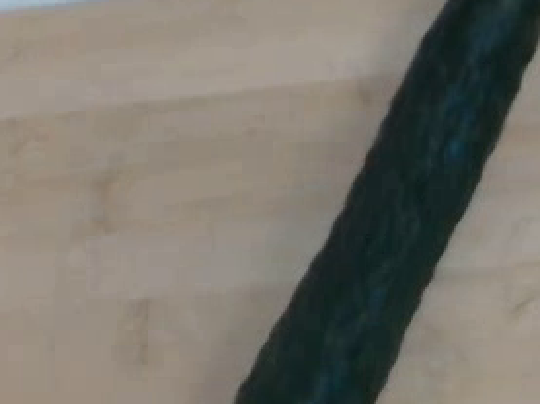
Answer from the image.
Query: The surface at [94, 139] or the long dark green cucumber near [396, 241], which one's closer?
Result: the long dark green cucumber near [396, 241]
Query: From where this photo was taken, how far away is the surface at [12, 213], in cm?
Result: 42.2 centimeters
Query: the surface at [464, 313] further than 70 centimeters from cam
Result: no
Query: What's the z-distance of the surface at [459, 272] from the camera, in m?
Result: 0.385 meters
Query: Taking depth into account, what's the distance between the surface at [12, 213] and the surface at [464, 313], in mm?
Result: 164 millimeters
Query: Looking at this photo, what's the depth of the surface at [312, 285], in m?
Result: 0.349 meters
